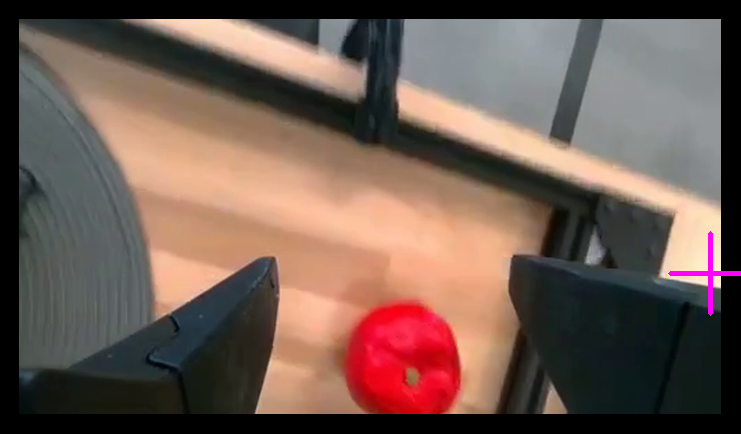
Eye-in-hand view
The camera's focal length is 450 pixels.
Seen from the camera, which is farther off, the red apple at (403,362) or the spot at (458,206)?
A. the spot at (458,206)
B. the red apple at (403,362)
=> A
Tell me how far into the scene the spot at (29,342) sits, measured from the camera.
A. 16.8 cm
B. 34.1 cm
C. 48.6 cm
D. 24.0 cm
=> D
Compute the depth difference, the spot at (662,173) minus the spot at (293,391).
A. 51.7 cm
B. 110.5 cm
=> B
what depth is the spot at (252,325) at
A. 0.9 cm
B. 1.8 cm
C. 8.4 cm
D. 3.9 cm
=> C
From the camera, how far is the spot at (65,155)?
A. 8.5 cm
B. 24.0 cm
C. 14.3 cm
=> B
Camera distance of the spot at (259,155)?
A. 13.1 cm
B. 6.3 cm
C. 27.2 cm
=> C
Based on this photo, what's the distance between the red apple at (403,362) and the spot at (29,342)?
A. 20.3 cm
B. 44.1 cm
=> A
